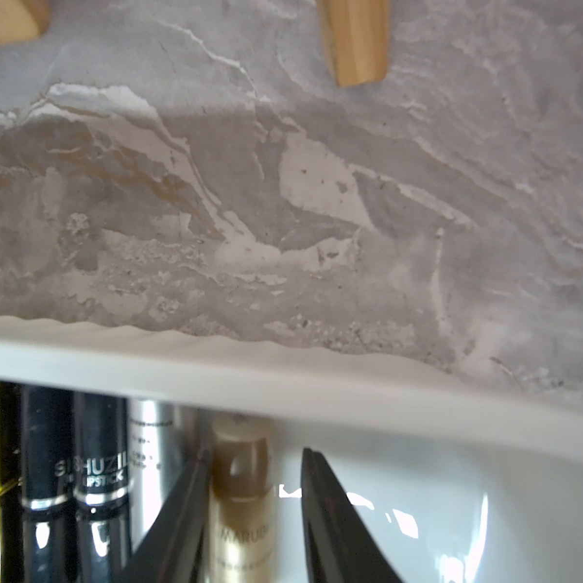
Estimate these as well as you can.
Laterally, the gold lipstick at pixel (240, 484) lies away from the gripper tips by 1 cm left.
